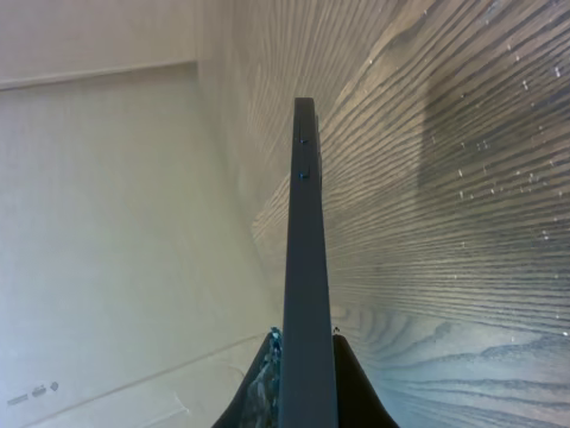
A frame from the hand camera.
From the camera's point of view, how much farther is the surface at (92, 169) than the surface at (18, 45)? ~118 mm
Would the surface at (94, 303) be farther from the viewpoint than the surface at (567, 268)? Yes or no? yes
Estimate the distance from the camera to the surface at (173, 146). ~859 mm
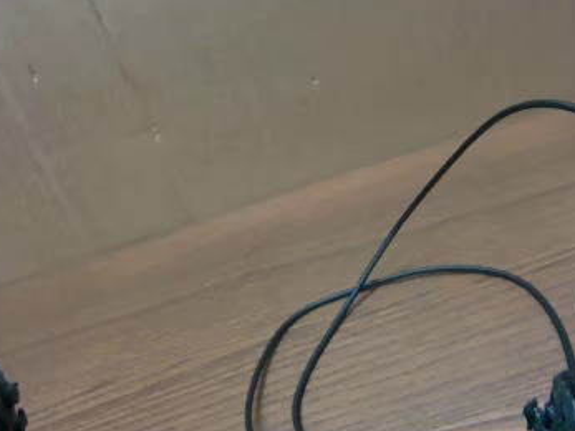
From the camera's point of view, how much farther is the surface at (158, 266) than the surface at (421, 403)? ~276 mm
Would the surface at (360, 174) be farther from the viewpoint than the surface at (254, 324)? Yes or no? yes
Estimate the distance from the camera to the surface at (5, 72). ~593 mm
